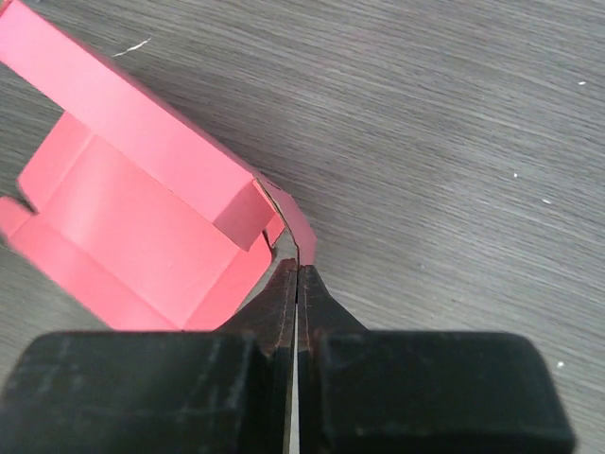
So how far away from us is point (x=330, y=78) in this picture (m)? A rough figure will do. about 0.21 meters
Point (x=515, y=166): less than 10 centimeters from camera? no
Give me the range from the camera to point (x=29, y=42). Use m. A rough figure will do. about 0.14 meters
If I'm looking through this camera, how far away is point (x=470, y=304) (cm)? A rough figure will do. about 21 centimeters
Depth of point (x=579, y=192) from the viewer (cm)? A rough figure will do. about 20 centimeters
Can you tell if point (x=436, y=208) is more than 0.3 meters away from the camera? no
